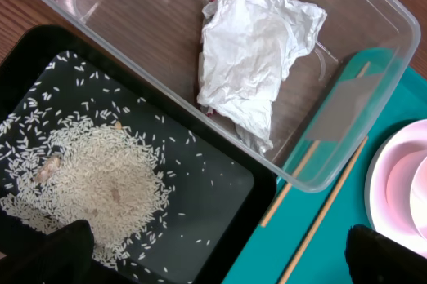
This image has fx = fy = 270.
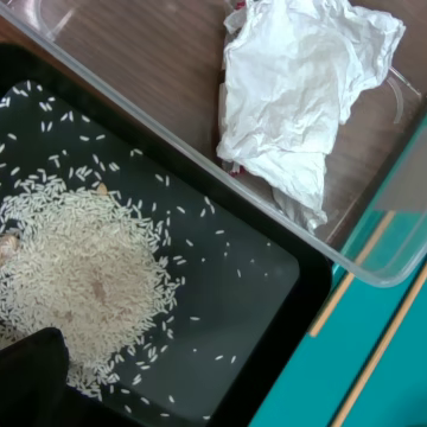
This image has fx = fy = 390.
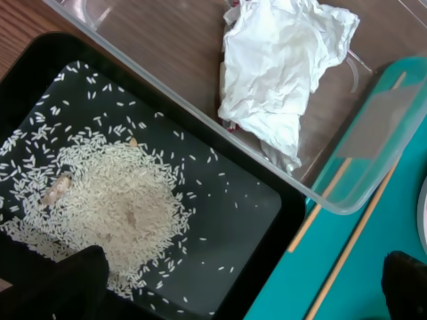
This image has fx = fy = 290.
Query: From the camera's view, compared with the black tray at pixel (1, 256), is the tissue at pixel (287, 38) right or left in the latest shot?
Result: Right.
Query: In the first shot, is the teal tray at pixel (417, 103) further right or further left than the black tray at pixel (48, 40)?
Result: Right.
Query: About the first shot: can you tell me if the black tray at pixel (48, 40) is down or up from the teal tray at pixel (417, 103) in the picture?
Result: Up.
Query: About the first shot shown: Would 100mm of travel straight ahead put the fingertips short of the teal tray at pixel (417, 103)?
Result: Yes.
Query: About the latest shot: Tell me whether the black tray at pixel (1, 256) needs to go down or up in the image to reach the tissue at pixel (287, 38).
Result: Up.
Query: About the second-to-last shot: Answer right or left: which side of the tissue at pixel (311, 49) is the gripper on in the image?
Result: Left.
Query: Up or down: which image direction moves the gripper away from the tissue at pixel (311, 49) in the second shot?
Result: Down.
